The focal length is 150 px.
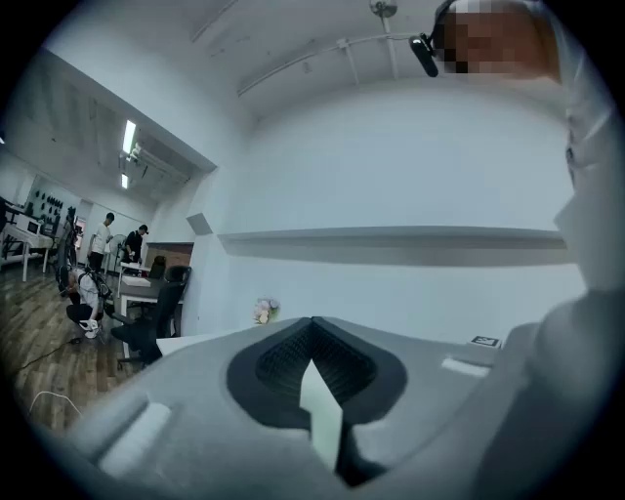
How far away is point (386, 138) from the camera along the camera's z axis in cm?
73.1

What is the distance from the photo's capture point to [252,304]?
3.362 feet

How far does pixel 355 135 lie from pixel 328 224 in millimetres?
687

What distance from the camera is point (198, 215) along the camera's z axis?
1.110m

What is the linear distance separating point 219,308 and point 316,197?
126.7 centimetres

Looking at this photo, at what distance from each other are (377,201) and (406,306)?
53.0cm

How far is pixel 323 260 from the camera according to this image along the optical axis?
0.876 meters

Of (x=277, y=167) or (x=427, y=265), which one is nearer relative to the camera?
(x=427, y=265)

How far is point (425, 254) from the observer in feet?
2.098

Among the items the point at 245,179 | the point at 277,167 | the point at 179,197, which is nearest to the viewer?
the point at 277,167

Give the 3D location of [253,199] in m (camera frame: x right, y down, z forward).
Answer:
(-0.458, -0.383, 1.075)

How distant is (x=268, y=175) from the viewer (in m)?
1.085

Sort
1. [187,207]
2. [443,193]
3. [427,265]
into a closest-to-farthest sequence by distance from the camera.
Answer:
[443,193] < [427,265] < [187,207]

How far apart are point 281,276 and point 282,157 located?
36.96 inches

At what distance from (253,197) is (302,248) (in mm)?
578

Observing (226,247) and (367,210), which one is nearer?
(367,210)

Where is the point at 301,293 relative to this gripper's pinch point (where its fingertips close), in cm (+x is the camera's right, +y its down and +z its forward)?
(-7.5, 22.3, 77.2)

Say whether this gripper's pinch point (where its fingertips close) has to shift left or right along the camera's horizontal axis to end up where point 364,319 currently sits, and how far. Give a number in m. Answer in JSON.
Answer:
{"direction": "right", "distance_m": 0.263}

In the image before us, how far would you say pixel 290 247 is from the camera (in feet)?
3.286

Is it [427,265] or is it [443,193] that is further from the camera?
[427,265]

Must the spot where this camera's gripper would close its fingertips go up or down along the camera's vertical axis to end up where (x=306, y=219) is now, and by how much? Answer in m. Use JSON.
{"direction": "up", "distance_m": 0.216}

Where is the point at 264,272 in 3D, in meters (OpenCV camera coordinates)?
(-0.353, 0.180, 1.048)

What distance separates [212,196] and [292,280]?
1049mm

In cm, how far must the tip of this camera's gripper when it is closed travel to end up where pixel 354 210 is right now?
66.4

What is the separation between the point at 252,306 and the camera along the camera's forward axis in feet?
3.356

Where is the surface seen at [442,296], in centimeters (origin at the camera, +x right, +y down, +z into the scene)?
(62.8, 23.0, 55.2)

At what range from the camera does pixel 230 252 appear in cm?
129.0
